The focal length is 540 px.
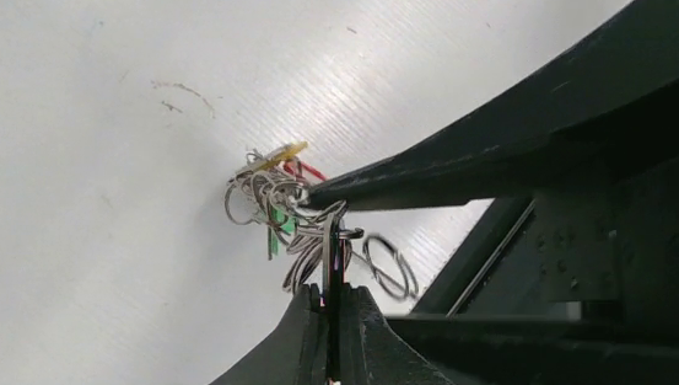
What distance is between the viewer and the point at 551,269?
162mm

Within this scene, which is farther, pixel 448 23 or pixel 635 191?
pixel 448 23

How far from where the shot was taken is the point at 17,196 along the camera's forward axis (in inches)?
13.97

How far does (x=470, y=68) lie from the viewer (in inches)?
16.33

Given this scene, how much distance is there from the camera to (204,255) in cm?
37.9

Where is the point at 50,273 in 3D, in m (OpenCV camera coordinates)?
(-0.196, 0.055, 0.359)

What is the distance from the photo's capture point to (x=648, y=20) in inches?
3.85

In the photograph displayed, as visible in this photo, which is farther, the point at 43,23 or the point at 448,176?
the point at 43,23

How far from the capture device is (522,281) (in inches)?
16.81

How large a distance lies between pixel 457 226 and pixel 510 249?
50 mm

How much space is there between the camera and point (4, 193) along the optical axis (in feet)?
1.159

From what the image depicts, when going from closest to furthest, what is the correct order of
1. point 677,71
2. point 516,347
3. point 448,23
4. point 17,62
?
point 677,71
point 516,347
point 17,62
point 448,23

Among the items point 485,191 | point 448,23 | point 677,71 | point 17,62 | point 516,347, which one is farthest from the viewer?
point 448,23

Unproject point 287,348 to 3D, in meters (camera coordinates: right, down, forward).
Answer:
(-0.009, 0.027, 0.092)

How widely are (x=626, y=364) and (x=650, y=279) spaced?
0.087ft

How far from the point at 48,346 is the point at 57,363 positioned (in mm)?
13

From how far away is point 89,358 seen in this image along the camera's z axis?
36.4 cm

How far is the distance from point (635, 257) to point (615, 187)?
1.7 cm

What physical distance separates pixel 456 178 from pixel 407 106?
0.275m

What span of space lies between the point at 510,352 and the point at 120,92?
0.326 metres

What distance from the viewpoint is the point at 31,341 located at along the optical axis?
14.06 inches

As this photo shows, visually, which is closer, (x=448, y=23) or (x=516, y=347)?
(x=516, y=347)

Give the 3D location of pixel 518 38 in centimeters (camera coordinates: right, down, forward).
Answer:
(14.0, -11.9, 42.2)
